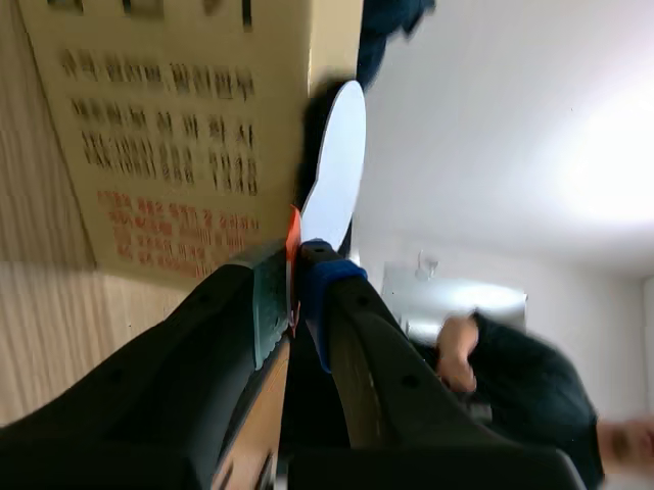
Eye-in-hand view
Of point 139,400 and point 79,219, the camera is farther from point 79,219.
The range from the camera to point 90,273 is 0.191 meters.
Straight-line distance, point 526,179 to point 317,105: 1.754 meters.
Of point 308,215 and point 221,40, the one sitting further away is point 308,215.
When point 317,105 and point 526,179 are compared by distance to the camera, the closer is point 317,105.
